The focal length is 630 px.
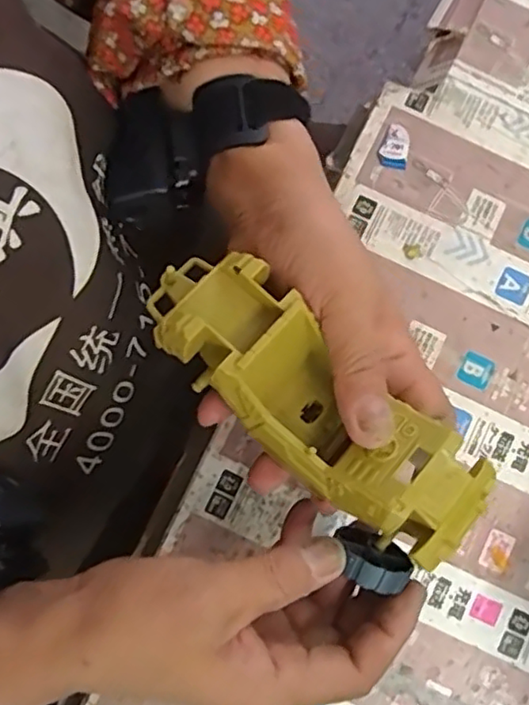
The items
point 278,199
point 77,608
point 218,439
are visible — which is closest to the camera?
point 77,608

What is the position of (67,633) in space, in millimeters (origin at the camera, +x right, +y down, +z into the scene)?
(-76, 110, 242)

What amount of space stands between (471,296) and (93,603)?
0.28m

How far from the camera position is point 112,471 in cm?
38.5

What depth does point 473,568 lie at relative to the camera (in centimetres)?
35.5

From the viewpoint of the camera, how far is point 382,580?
0.26m

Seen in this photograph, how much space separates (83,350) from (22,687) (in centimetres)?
15.3

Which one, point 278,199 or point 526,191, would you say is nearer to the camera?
point 278,199

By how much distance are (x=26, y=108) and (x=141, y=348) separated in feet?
0.46

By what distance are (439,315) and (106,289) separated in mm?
199

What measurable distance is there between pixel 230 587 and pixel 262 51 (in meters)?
0.24

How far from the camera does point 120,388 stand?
35.6 centimetres

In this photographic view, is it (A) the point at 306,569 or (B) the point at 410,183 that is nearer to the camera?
(A) the point at 306,569

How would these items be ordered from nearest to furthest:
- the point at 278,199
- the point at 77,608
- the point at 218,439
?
the point at 77,608, the point at 278,199, the point at 218,439

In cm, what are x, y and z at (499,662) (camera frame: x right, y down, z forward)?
(13.7, 18.1, 34.3)

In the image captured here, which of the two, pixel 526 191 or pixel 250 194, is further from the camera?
pixel 526 191

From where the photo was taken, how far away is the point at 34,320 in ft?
0.98

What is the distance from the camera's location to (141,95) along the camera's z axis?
34.3cm

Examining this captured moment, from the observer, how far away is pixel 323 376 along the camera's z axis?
299 mm

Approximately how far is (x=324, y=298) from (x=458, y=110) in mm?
220

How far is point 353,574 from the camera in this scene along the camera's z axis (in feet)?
0.88

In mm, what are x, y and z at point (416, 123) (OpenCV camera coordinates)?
(99, -146, 414)

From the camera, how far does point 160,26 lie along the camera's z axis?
0.31 m
